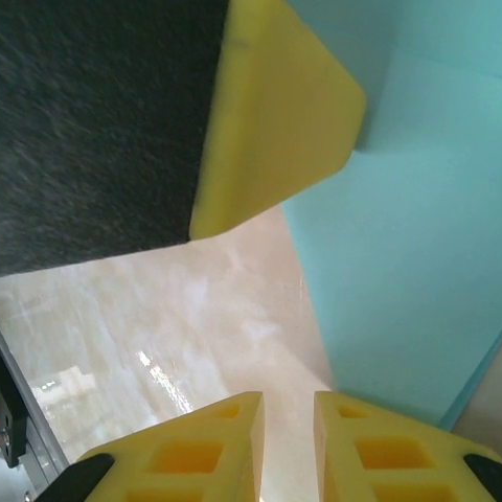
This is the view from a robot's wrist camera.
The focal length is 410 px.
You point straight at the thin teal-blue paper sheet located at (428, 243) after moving 26 millimetres right and 40 millimetres up.
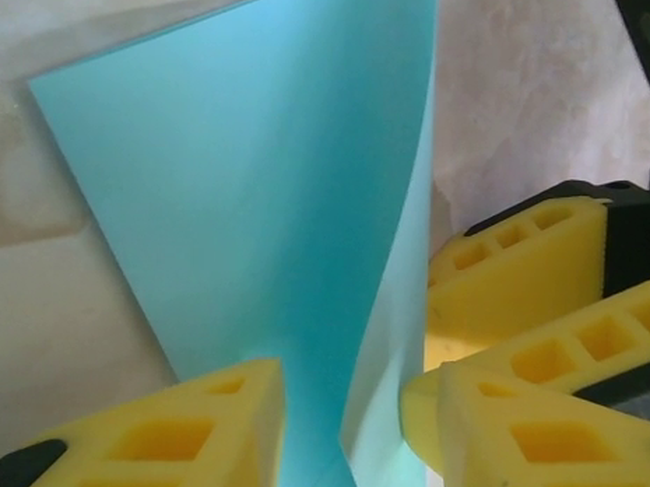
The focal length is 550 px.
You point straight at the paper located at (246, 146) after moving 22 millimetres left and 33 millimetres up.
